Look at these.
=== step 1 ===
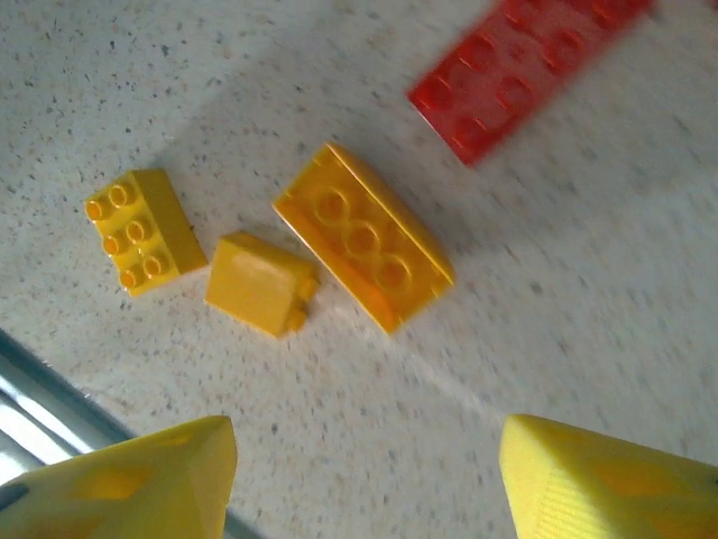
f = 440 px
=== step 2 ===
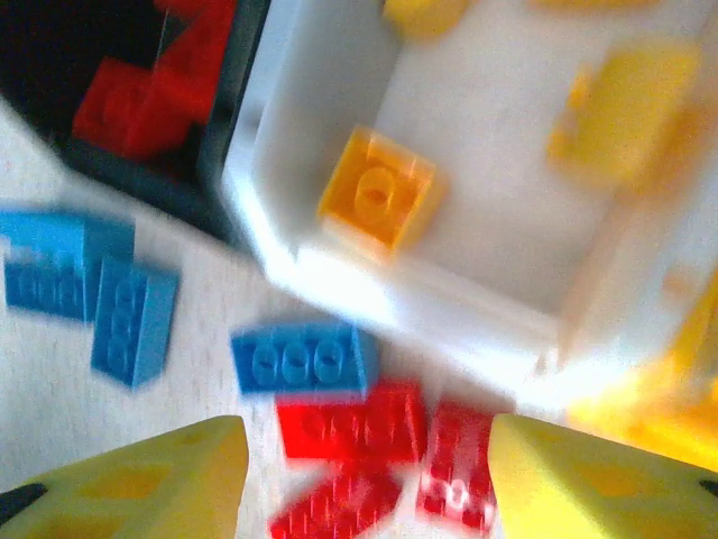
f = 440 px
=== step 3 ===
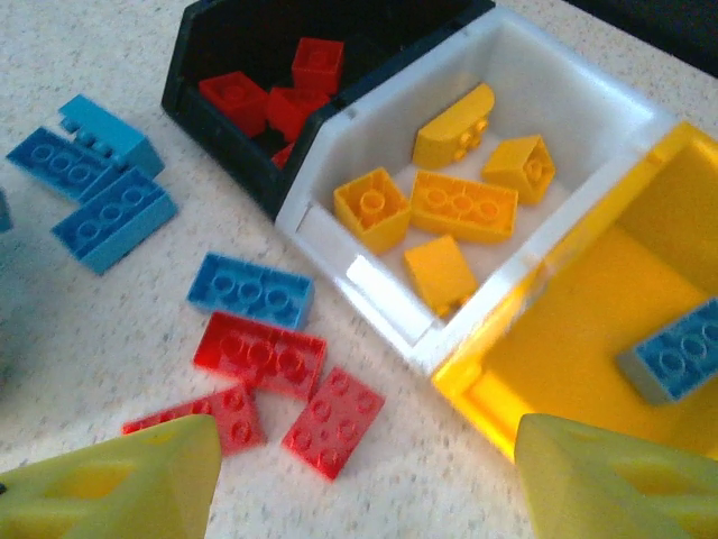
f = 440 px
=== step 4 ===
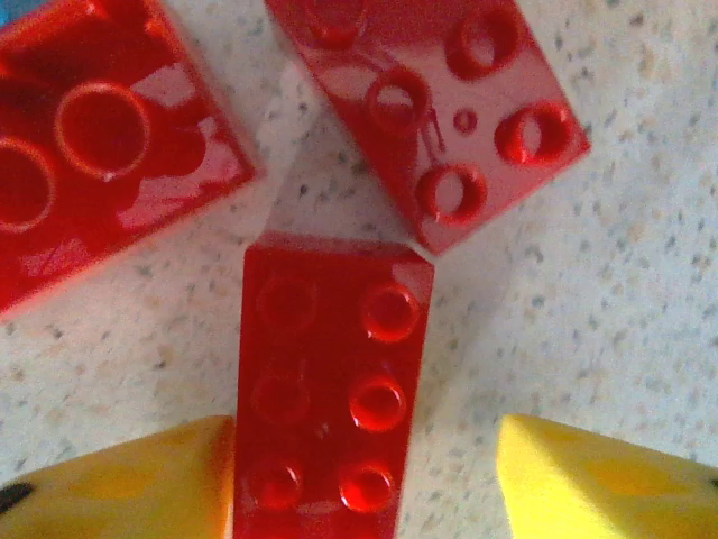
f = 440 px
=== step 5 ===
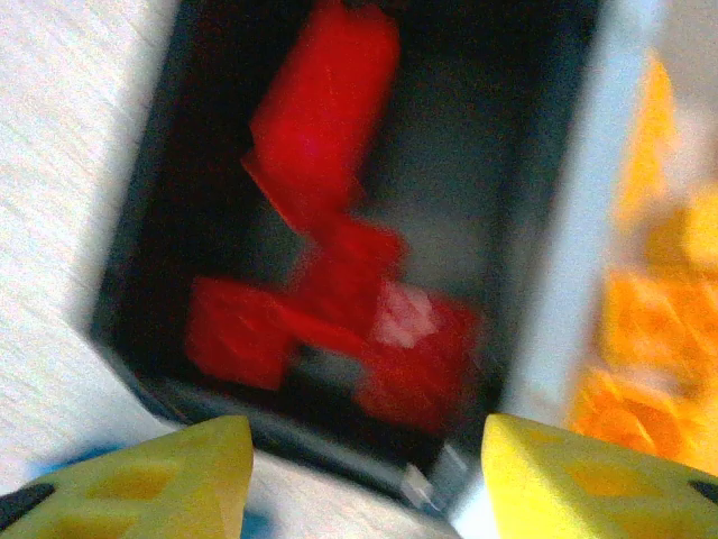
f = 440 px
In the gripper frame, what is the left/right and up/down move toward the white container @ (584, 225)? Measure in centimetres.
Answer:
right 4.9 / up 3.9
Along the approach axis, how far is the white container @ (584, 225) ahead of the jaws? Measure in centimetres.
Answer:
2.5
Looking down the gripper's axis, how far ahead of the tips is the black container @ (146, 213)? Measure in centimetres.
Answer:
5.7
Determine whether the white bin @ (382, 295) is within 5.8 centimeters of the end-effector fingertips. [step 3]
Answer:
no
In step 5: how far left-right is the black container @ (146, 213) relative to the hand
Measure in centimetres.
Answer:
left 6.6
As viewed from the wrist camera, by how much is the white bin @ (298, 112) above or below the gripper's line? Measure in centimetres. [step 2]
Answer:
up 5.8
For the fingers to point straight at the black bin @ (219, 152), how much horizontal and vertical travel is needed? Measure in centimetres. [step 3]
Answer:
left 8.9 / up 2.0
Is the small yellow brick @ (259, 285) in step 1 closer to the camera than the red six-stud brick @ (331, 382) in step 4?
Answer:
no
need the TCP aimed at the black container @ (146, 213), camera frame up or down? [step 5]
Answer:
up
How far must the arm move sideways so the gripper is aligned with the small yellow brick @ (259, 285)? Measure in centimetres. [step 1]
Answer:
left 4.2
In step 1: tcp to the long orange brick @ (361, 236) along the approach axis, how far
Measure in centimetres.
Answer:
7.6
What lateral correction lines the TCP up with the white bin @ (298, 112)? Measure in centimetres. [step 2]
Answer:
left 2.0
